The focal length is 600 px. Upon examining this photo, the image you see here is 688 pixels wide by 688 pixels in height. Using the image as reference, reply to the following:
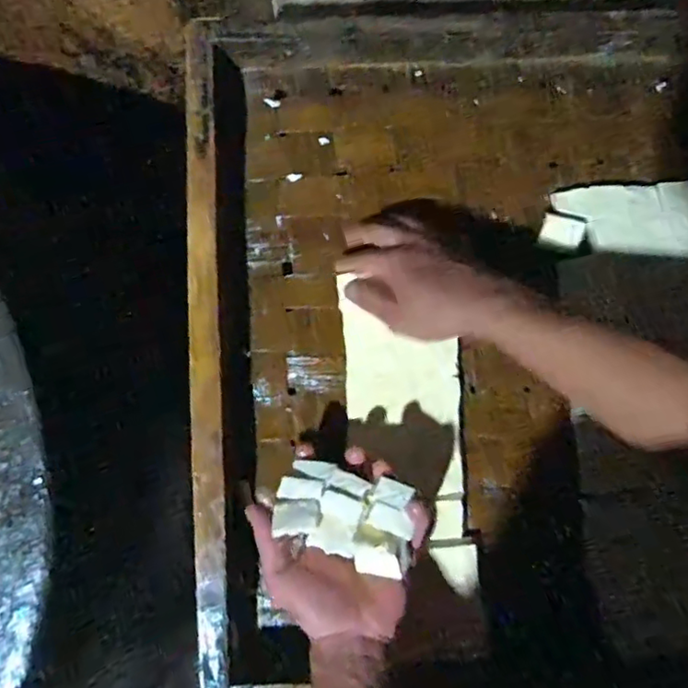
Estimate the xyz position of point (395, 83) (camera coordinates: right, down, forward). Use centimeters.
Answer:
(5.4, -26.9, 58.2)

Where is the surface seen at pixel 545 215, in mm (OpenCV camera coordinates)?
(197, -127, 564)

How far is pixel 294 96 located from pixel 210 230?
174 mm

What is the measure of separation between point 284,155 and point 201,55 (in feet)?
0.40

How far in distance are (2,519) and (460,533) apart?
0.48 m

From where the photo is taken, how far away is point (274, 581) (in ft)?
1.55

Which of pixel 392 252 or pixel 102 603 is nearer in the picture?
pixel 392 252

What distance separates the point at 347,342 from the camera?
0.56 m

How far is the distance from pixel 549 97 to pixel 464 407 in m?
0.32

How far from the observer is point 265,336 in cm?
57.8

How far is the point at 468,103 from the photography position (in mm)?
577

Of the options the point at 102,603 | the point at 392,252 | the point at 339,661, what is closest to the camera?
the point at 339,661

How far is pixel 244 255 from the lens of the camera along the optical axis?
576mm

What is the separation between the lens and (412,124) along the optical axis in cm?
59.2

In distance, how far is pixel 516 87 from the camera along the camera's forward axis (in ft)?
1.86

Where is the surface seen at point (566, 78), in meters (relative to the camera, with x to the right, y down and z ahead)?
(0.223, -0.265, 0.559)

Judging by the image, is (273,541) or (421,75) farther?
(421,75)

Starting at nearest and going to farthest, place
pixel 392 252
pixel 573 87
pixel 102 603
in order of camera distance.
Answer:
pixel 392 252, pixel 573 87, pixel 102 603

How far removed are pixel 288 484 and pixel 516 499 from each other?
214mm

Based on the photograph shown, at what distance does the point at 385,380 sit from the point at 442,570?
6.67 inches

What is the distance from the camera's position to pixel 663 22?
0.51 m

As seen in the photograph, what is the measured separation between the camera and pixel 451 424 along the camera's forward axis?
1.819 feet

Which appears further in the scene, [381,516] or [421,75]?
[421,75]
